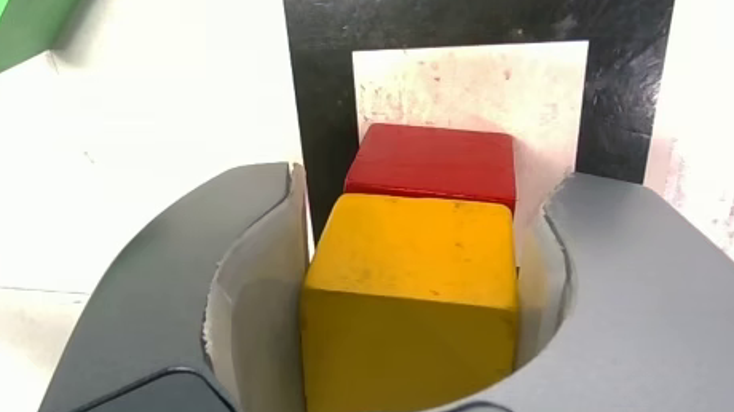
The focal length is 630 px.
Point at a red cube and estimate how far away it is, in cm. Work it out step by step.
Pixel: (434, 165)
Opposite edges: (356, 155), (514, 172)
Size in the image = √((514 − 356)² + (172 − 155)²) = 159 px
True size ≈ 4.0 cm
Depth = focal length × true size ÷ size in the image = 630 × 4.0 ÷ 159 = 15.8 cm
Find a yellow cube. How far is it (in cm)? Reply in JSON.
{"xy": [410, 305], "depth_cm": 11.4}
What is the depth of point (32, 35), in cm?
17.6
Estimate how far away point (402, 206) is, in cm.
13.9
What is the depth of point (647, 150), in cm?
16.8
